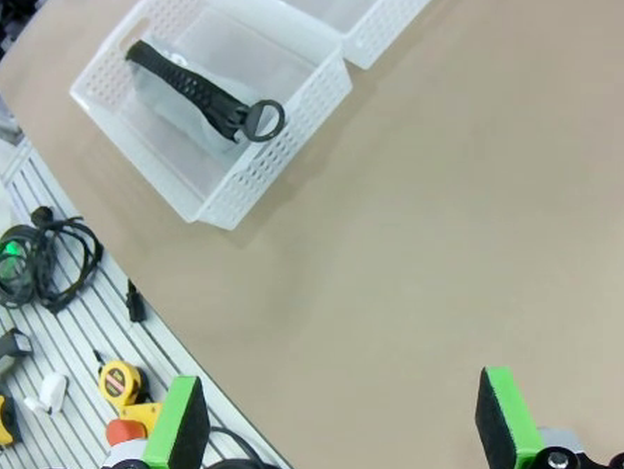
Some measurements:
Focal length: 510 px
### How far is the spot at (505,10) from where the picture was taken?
Roughly 0.467 metres.

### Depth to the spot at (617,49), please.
Somewhere near 0.413 metres.

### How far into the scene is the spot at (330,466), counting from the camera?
About 0.412 metres from the camera.

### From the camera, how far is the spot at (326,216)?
It's 0.477 metres away.

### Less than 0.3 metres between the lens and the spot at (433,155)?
no

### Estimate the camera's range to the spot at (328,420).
It's about 0.424 metres away.

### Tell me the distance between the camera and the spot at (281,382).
That's 0.449 metres.

